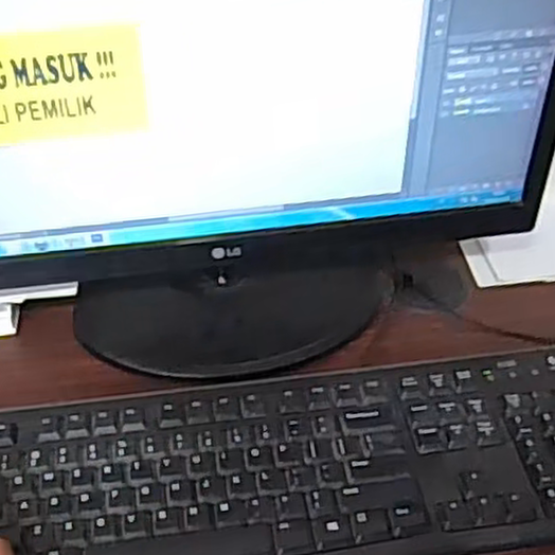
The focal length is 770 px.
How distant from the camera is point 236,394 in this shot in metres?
0.528

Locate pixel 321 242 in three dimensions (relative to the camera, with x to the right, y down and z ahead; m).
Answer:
(0.034, -0.026, 0.646)

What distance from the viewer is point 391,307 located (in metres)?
0.611

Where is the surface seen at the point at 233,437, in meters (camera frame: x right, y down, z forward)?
(-0.030, 0.107, 0.499)

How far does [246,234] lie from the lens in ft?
1.771

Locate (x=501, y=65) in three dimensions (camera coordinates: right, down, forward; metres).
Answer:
(0.133, -0.124, 0.501)

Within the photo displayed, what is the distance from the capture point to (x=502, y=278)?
25.80 inches

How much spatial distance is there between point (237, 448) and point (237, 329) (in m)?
0.119

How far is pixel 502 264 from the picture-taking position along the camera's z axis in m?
0.665

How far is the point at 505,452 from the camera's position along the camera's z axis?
494 mm

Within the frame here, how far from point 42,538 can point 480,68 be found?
0.388 m

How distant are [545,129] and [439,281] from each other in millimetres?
158

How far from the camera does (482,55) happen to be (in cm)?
49.5

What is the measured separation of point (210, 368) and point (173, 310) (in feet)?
0.240

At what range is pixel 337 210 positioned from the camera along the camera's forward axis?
0.538m

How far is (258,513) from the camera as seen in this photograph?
45.7 cm
